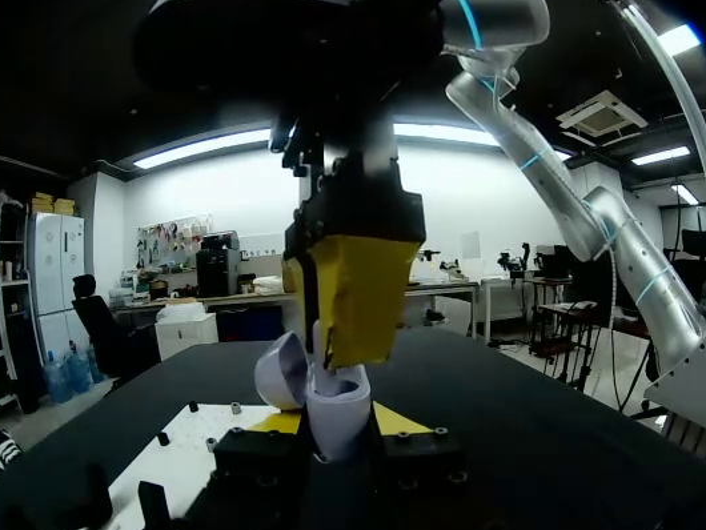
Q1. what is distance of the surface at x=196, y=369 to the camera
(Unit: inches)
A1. 17.6 inches

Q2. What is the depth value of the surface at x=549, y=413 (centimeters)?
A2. 22.6 centimeters

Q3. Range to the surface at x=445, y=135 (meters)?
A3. 3.041 meters

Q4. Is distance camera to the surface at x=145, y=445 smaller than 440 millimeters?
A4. yes

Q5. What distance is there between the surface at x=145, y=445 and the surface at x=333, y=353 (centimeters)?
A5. 29.4 centimeters

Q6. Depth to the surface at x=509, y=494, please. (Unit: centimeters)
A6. 13.0 centimeters

